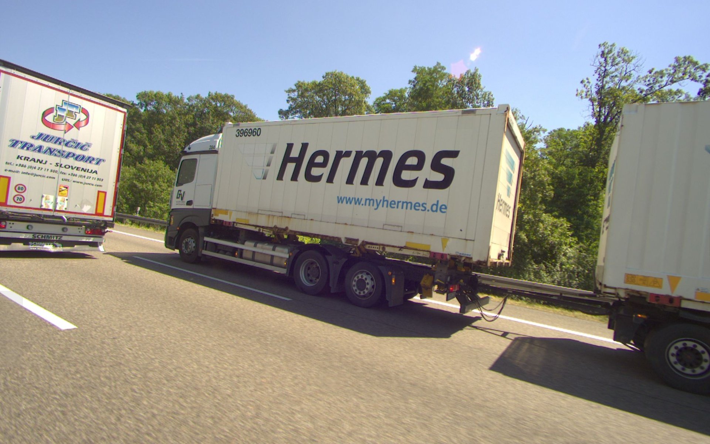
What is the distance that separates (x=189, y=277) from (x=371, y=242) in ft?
14.3

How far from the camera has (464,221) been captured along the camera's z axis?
6.50 metres

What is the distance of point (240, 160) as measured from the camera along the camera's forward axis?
9.73 meters

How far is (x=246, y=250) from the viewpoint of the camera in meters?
9.36

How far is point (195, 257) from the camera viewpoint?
40.8ft

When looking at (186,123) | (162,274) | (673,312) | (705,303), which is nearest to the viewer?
(705,303)

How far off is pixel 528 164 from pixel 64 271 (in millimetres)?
8917

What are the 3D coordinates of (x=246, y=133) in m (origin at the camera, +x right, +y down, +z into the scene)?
(-2.90, -2.49, 9.59)

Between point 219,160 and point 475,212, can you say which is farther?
point 219,160

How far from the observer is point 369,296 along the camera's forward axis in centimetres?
757

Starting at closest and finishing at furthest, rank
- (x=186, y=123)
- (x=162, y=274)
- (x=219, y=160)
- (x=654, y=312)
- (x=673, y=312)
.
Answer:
(x=673, y=312), (x=654, y=312), (x=162, y=274), (x=219, y=160), (x=186, y=123)

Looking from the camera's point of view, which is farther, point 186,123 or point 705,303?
point 186,123

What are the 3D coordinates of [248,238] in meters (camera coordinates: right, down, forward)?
(-3.01, 0.17, 10.15)

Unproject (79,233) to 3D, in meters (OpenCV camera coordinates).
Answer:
(-6.06, 0.04, 7.98)

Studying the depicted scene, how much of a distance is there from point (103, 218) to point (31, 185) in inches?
55.3

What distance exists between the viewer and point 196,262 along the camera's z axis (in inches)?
441

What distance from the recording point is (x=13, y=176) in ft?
22.8

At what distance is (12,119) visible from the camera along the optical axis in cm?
679

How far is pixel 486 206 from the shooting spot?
6.34m

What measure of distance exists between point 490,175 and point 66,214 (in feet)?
27.7

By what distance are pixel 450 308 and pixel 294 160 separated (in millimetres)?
5123

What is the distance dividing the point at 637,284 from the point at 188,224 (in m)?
10.8

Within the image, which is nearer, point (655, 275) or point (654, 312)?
point (655, 275)
